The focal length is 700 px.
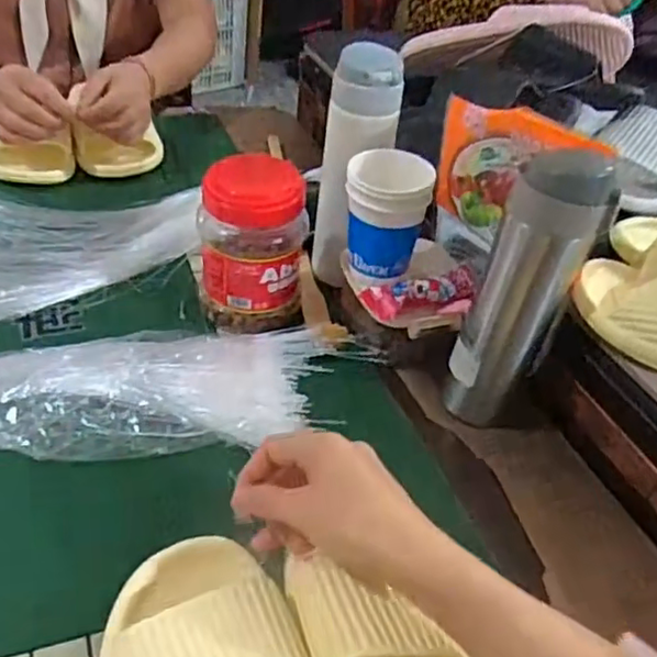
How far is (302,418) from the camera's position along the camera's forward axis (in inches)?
20.95

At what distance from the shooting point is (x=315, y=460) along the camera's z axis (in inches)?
15.76

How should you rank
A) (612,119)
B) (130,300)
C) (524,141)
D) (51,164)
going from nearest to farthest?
(524,141)
(130,300)
(612,119)
(51,164)

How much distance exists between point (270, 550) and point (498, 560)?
16.0 cm

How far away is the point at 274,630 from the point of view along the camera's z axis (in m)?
0.361

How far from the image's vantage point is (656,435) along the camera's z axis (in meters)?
0.503

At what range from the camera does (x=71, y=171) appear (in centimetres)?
86.0

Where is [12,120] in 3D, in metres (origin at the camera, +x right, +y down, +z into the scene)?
(-0.350, -0.231, 0.776)

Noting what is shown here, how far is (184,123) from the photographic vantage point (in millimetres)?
962

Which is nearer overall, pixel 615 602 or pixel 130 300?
pixel 615 602

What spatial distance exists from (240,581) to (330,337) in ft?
0.818

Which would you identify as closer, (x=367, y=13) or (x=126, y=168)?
(x=126, y=168)

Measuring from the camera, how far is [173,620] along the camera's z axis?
373 millimetres

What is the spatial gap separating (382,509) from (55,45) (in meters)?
0.978

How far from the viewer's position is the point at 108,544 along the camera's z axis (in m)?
0.457

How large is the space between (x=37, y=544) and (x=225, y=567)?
0.135 meters

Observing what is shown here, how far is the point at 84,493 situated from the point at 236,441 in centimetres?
11.1

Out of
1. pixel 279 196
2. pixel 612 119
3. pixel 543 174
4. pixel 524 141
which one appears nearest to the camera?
pixel 543 174

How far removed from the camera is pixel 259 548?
0.431 meters

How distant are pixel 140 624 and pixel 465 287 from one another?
364mm

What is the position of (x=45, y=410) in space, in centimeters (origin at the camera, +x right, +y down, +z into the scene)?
(-21.0, 6.1, 51.9)

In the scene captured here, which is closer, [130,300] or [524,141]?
[524,141]

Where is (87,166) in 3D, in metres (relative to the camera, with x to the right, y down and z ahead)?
(-0.298, -0.200, 0.864)
